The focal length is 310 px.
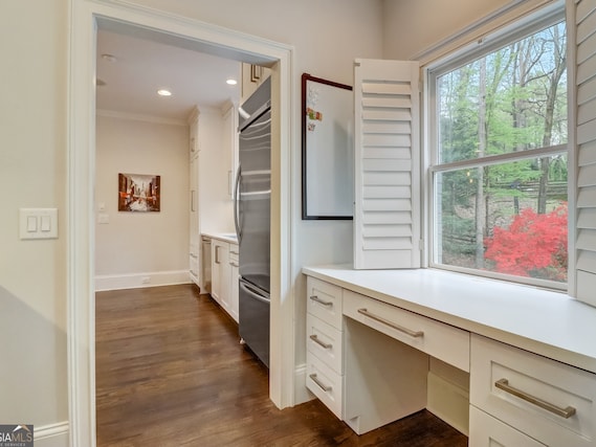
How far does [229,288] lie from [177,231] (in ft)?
8.00

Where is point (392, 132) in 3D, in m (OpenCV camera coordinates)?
(0.55, -0.53, 1.81)

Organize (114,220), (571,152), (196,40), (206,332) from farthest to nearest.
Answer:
(114,220)
(206,332)
(196,40)
(571,152)

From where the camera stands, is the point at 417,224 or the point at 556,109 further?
the point at 417,224

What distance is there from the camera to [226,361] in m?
2.43

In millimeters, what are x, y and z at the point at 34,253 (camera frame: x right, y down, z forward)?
(-1114, 128, 1337)

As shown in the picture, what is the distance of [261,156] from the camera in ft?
7.21

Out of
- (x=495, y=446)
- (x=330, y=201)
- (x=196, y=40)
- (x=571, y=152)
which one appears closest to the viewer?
(x=495, y=446)

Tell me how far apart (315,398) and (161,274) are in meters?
3.99

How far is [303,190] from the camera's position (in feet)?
6.17

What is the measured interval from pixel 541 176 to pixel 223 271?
3.00 metres

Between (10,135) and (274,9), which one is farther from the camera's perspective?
(274,9)

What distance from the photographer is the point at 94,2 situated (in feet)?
4.51

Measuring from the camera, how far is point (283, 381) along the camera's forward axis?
1.85 m

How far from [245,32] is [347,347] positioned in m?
1.73

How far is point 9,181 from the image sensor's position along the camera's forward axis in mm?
1293

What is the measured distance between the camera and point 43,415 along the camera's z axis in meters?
1.37

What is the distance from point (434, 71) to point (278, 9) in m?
1.00

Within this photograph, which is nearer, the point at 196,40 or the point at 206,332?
the point at 196,40

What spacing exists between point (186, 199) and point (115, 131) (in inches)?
57.4

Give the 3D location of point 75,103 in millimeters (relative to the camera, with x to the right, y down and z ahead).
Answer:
(-952, -517, 1355)

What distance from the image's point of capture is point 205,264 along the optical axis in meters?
4.47

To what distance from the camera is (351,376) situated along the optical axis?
5.14 feet
